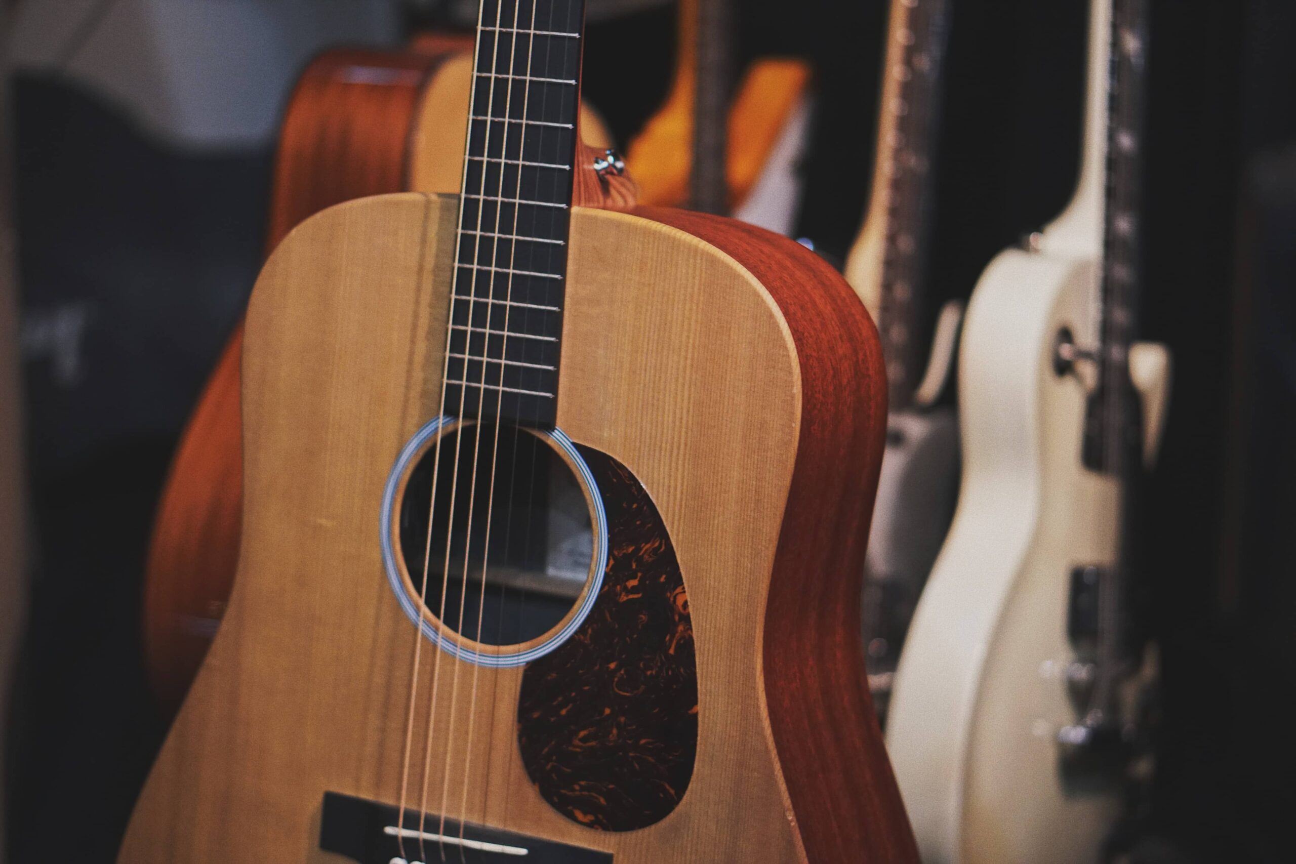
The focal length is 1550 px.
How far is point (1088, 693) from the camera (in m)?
0.978
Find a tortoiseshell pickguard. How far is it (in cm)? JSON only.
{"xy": [618, 680], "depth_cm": 71.6}
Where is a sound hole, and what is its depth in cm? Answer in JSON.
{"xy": [495, 534], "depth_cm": 75.5}
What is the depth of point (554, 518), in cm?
75.6
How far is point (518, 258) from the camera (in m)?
0.735
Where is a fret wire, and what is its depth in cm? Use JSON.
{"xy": [504, 362], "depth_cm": 72.9}
